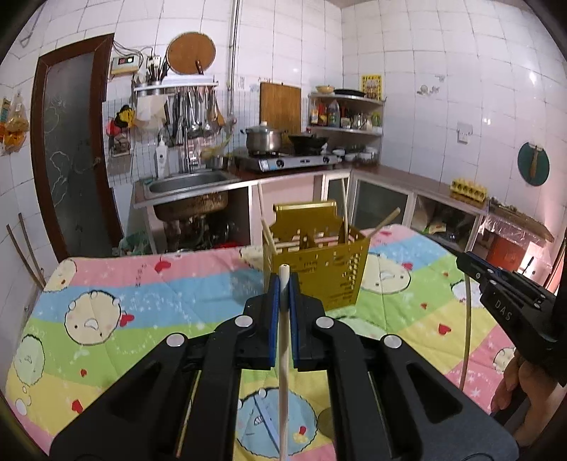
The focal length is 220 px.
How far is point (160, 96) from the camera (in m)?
1.017
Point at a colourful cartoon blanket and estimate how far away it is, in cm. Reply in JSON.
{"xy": [422, 301], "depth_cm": 33.2}
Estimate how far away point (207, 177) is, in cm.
122.0
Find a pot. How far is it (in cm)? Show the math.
Position in the image: (262, 138)
Edge pixels: (246, 137), (282, 136)
Size in the image = √((282 - 246)² + (137 - 136)²) = 36 px
Real size ≈ 22.8 cm
Distance from the camera = focal length × real size / size in the image = 220 × 22.8 / 36 = 139.3 cm
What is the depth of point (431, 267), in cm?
42.2
